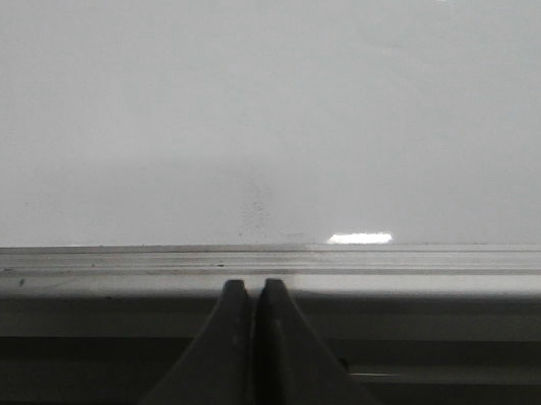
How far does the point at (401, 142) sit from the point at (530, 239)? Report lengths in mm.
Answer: 56 millimetres.
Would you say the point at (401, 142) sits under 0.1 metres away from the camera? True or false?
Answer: False.
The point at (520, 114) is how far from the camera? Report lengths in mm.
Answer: 183 millimetres.
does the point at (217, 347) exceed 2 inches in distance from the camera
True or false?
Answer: True.
